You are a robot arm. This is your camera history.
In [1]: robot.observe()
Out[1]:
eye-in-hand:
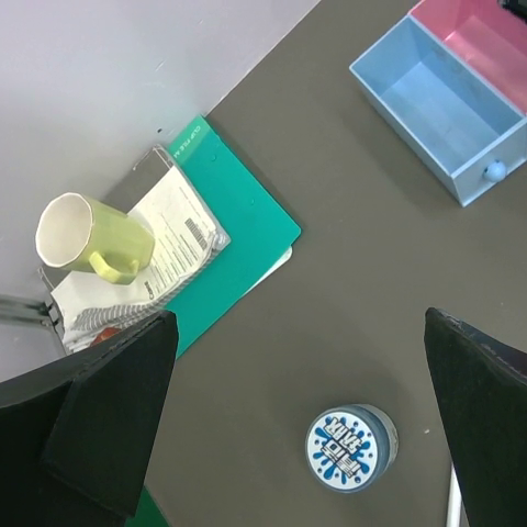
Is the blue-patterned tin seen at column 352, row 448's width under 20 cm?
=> yes
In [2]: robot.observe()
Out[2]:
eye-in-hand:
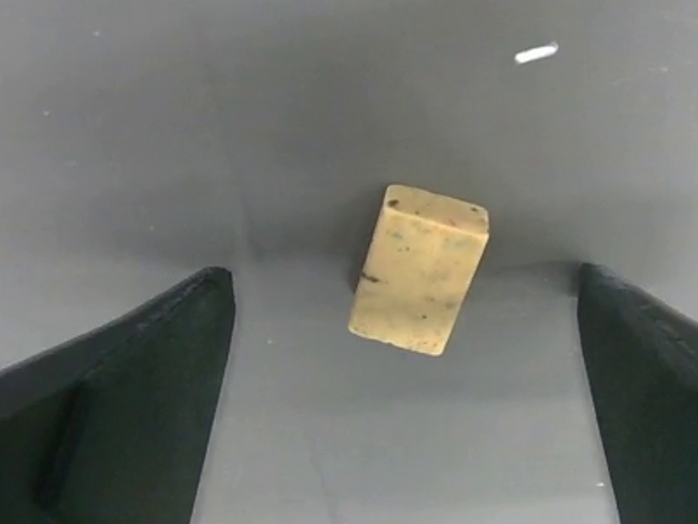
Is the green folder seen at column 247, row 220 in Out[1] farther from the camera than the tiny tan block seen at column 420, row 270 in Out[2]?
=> yes
